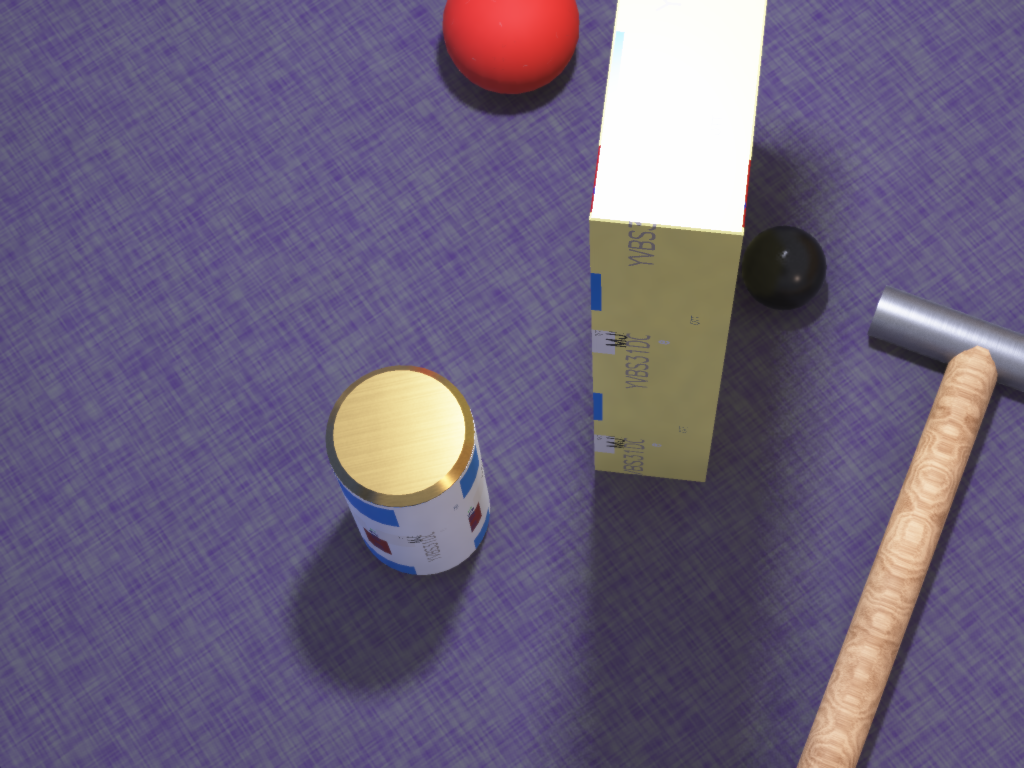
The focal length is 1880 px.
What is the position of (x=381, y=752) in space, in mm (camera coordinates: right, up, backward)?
(-62, -176, -894)

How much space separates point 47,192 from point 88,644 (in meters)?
0.252

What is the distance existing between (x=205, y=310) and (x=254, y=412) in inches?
2.52

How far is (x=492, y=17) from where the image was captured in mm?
961

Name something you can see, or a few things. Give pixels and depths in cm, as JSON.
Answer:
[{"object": "box", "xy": [669, 227], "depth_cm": 67.0}]

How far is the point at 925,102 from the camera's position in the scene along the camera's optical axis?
1004 mm

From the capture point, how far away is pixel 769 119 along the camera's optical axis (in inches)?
39.57

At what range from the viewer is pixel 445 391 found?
32.58 inches

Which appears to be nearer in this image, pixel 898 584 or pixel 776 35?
pixel 898 584

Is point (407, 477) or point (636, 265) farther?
point (407, 477)

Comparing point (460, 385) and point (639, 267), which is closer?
point (639, 267)

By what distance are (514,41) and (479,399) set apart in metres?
0.185

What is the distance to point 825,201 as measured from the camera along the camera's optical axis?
0.986 metres

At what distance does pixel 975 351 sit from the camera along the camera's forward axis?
92.5 centimetres

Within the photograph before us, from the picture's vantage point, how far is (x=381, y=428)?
82.3 centimetres

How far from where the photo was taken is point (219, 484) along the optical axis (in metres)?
0.946

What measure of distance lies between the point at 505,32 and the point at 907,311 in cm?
24.8

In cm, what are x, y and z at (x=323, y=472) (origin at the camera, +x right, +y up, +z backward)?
(-9.5, -4.5, -94.6)
